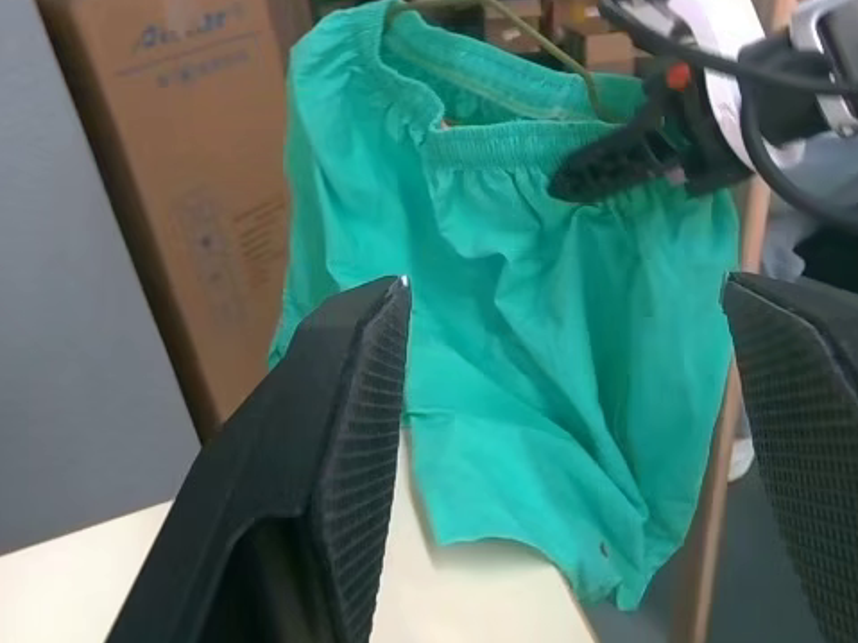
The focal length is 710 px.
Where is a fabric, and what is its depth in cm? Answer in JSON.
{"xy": [570, 342], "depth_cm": 36.6}
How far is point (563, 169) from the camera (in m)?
0.335
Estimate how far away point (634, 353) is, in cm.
36.8
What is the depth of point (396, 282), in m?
0.100
